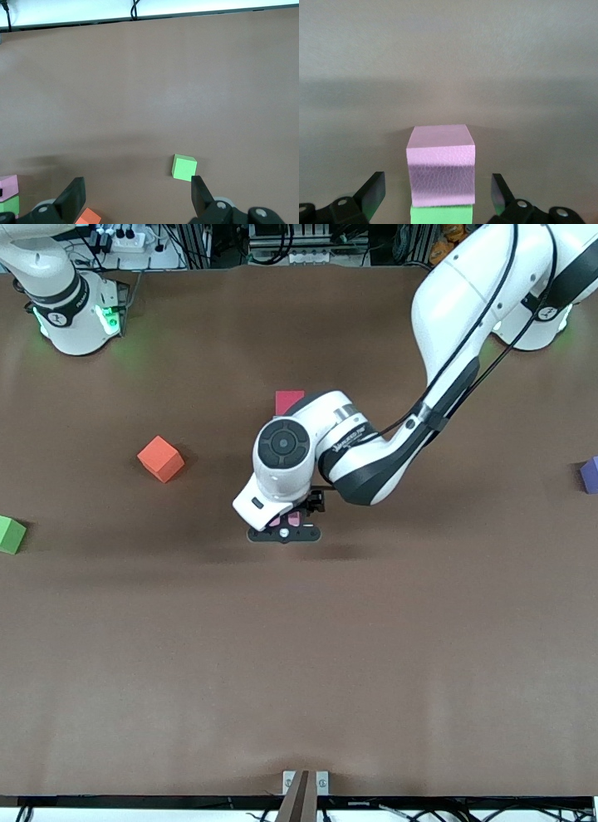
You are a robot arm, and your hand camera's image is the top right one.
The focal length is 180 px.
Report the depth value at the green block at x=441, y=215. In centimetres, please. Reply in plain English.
Close to 15.7 cm.
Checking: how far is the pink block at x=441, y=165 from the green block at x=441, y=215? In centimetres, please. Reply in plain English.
My estimate is 5.0 cm.
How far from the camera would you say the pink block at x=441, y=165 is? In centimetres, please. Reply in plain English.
Around 14.5 cm.
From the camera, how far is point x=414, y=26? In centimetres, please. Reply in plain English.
It's 18.0 cm away.
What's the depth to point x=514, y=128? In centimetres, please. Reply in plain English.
About 21.1 cm from the camera.
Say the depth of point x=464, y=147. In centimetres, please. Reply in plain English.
I'd estimate 14.2 cm.
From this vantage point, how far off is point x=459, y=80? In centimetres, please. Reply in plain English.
19.5 cm from the camera.
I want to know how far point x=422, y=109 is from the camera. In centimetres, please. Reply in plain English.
It's roughly 20.1 cm from the lens.
